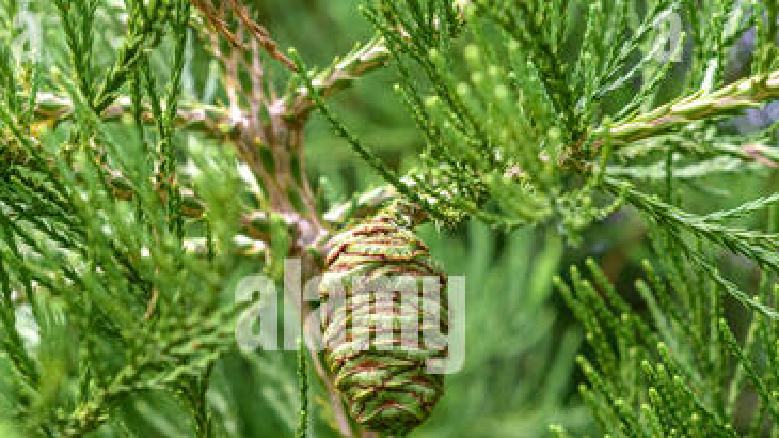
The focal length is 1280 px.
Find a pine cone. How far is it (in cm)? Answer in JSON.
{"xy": [385, 321], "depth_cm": 31.2}
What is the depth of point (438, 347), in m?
0.318
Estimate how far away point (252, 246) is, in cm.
39.3
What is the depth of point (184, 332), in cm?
27.2
